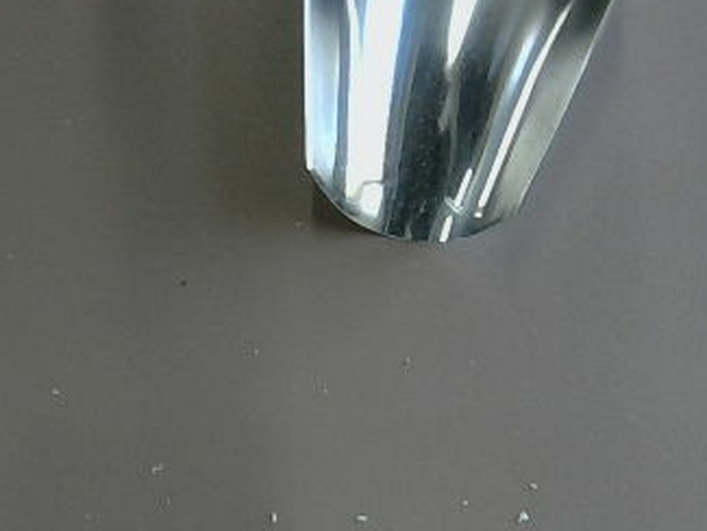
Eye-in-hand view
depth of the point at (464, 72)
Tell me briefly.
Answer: Looks like 32.5 centimetres.
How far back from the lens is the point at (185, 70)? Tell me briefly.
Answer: Approximately 34.4 centimetres.
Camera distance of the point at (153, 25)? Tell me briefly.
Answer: Maybe 34.5 centimetres.
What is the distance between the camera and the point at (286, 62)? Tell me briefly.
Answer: Estimated at 34.4 centimetres.
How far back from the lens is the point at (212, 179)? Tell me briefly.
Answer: 34.0 centimetres.
